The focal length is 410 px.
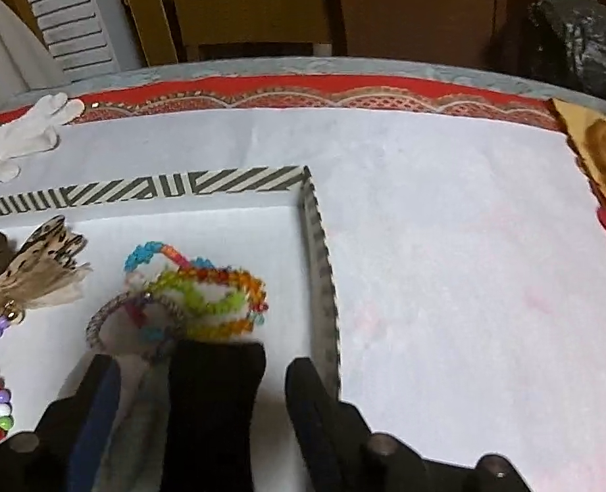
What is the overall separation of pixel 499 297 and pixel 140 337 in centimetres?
23.4

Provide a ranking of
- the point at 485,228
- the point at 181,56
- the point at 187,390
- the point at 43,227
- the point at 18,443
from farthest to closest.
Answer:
1. the point at 181,56
2. the point at 485,228
3. the point at 43,227
4. the point at 187,390
5. the point at 18,443

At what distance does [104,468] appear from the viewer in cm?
14.5

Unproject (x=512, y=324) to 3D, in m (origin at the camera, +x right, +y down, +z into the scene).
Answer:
(0.141, 0.048, 0.236)

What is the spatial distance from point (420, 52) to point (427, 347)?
0.711m

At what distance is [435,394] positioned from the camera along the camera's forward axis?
208mm

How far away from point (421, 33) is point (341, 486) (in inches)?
32.97

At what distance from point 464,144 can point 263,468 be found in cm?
31.5

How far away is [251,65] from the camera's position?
45.2cm

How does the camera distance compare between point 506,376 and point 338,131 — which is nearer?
point 506,376

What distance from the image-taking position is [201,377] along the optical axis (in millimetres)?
181

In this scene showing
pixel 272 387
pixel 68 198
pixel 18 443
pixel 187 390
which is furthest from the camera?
pixel 68 198

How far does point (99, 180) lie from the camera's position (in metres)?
0.321

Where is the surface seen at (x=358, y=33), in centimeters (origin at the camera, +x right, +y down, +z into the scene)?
(13.2, -41.2, 71.5)

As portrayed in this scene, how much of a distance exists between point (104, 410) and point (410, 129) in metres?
0.347

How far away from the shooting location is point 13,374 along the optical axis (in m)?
0.199

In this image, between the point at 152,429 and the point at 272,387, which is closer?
the point at 152,429

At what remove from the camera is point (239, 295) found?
0.788 ft

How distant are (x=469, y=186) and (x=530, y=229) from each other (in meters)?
0.062

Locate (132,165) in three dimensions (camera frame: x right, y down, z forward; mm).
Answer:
(-149, -74, 332)

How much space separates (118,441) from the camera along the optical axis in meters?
0.156

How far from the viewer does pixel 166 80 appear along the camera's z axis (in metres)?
0.438

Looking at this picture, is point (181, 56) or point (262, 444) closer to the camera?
point (262, 444)
